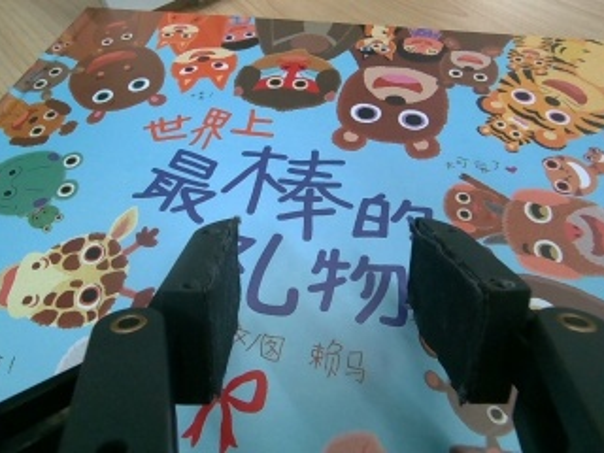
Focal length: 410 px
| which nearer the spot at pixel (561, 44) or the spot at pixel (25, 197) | The spot at pixel (25, 197). |
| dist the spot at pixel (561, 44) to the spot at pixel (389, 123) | 94 mm. |
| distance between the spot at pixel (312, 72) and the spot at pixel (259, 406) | 136 mm. |
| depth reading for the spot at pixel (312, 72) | 177 mm. |
